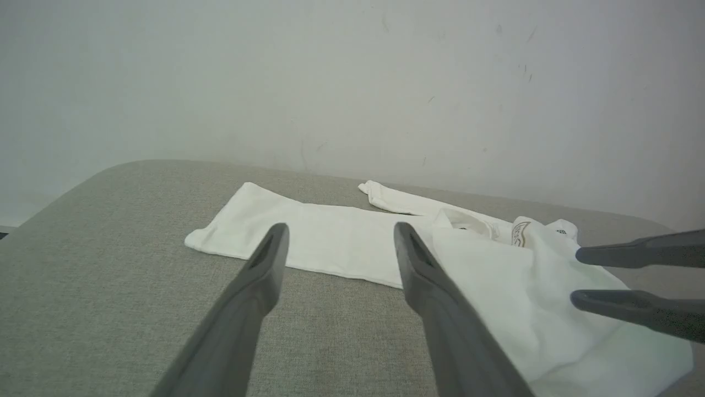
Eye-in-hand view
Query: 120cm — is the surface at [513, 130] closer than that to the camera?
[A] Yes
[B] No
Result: A
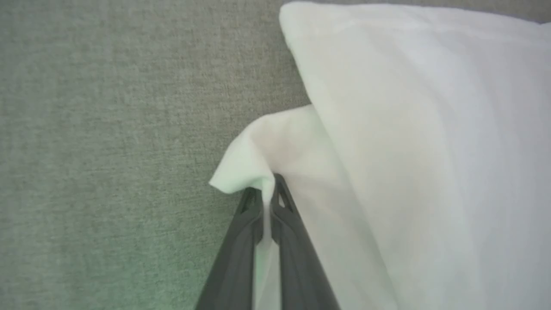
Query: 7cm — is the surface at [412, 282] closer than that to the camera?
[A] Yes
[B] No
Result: B
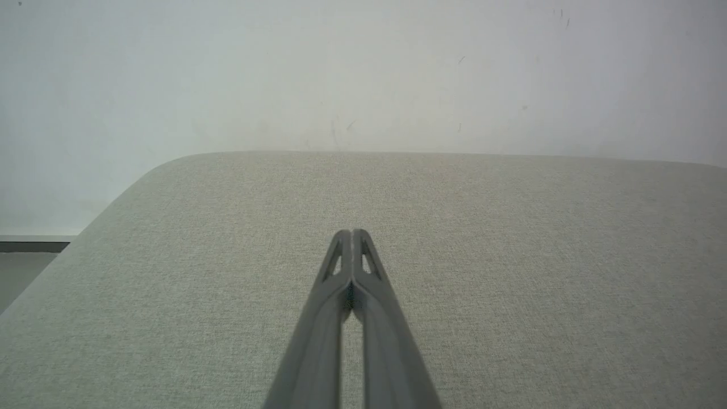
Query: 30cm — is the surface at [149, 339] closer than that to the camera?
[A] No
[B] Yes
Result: B
